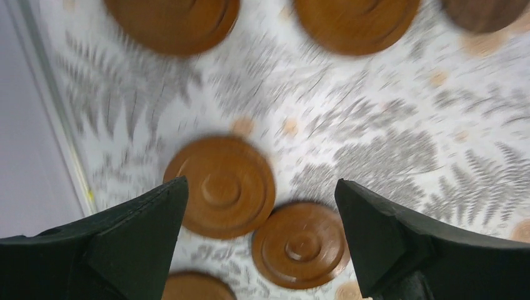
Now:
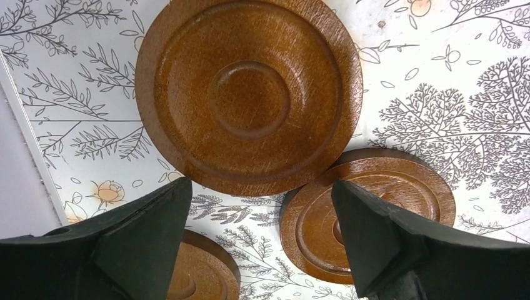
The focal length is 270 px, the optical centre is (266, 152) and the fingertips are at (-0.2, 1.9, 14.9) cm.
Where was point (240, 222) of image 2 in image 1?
[229, 258]
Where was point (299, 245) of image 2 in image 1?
[267, 266]
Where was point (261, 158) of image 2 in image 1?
[231, 217]
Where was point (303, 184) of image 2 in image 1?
[259, 225]
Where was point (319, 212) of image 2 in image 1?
[274, 242]
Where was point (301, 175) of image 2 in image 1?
[256, 221]
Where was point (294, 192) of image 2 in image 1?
[255, 233]
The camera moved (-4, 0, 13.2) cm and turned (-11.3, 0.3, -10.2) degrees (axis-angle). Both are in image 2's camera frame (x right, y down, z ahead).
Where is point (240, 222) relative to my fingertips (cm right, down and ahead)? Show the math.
Match in image 1: (229, 258)
Lens distortion: small
Without the rotation = (229, 258) rotated by (11.3, -0.3, 10.2) degrees = (217, 193)
Parallax in y = 193 - 222 = -29 px
Pixels from centre = 193 - 152 = 41 px
Depth = (focal length * move down - pixels from centre * move ahead) / parallax = (270 * 0 - 41 * 13.2) / (-29) = (0 - 541.2) / (-29) = -541.2 / (-29) = 18.7 cm
Right of the camera = (x - centre x) * depth / focal length = (240 - 266) * 18.7 / 270 = -1.8 cm
Down from the camera = (y - centre y) * depth / focal length = (222 - 152) * 18.7 / 270 = 4.8 cm
Offset = (right, down, depth) - fingertips = (-1.8, 4.8, 18.7) - (-0.2, 1.9, 14.9) = (-1.6, 2.9, 3.8) cm
Would closing now pinch that exact spot? no
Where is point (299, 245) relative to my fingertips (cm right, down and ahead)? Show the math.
Match in image 1: (267, 266)
Lens distortion: small
Without the rotation = (267, 266) rotated by (11.3, -0.3, 10.2) degrees = (251, 206)
Parallax in x = 251 - 299 = -48 px
Pixels from centre = 251 - 266 = -15 px
Depth = (focal length * move right - pixels from centre * move ahead) / parallax = (270 * (-4) - (-15) * 13.2) / (-48) = (-1080 - (-198)) / (-48) = -882 / (-48) = 18.4 cm
Right of the camera = (x - centre x) * depth / focal length = (299 - 266) * 18.4 / 270 = 2.2 cm
Down from the camera = (y - centre y) * depth / focal length = (245 - 152) * 18.4 / 270 = 6.3 cm
Offset = (right, down, depth) - fingertips = (2.2, 6.3, 18.4) - (-0.2, 1.9, 14.9) = (2.4, 4.4, 3.5) cm
Would closing now pinch that exact spot? no
